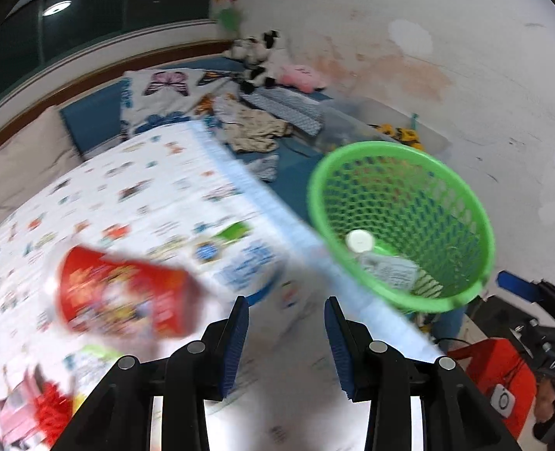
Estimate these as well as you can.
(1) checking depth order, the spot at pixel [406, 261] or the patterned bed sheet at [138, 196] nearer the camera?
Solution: The patterned bed sheet at [138, 196].
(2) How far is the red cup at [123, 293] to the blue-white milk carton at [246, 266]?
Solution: Approx. 3.8 inches.
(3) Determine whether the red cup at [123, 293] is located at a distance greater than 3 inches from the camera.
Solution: Yes.
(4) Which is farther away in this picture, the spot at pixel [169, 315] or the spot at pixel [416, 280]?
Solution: The spot at pixel [416, 280].
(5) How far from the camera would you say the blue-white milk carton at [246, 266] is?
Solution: Approx. 7.1 inches.
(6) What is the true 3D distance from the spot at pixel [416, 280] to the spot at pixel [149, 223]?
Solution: Approx. 18.0 inches.
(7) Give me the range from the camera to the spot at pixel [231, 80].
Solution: Approx. 40.9 inches.
